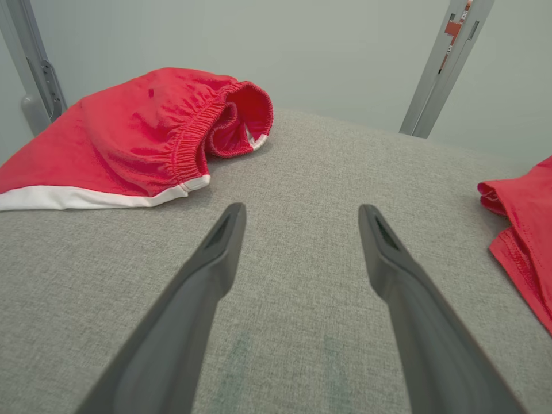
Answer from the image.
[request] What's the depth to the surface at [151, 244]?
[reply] Estimated at 0.20 metres.
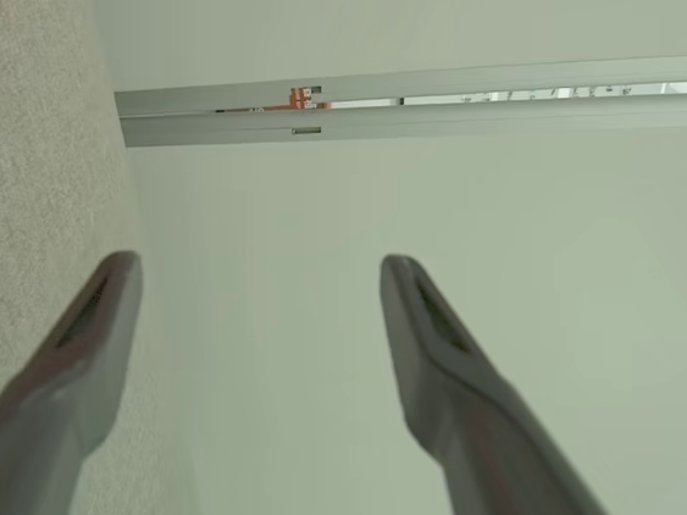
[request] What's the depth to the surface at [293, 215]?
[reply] Estimated at 0.78 metres.
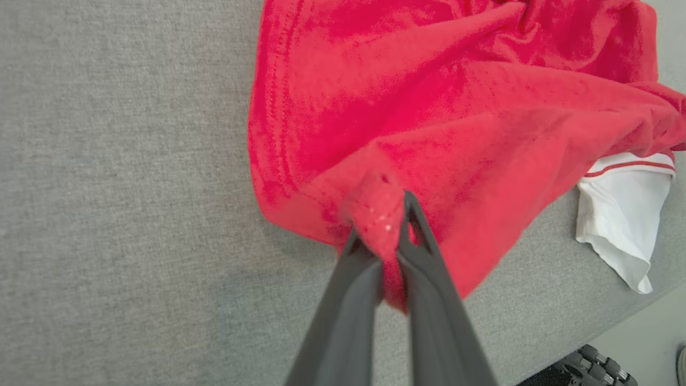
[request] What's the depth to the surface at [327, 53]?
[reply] Estimated at 0.18 metres.
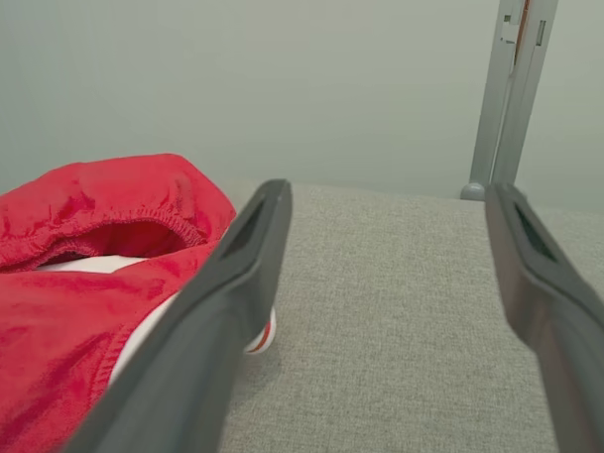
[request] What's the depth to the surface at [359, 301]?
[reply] Estimated at 0.32 metres.
